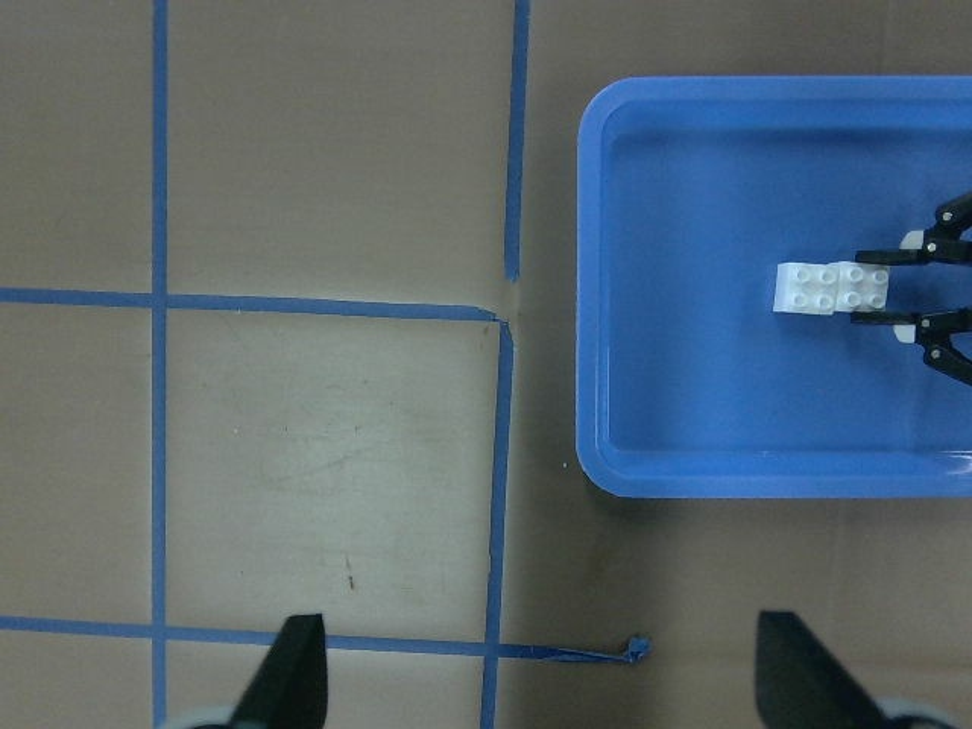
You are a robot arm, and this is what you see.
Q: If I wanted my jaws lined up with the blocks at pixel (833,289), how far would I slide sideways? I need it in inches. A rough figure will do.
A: 8 in right
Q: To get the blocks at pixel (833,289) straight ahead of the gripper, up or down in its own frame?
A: up
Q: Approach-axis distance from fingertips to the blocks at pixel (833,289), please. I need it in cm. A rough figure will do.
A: 31 cm
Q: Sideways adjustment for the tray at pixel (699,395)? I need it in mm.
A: 128 mm right
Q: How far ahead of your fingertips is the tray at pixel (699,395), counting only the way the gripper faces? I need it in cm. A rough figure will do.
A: 33 cm
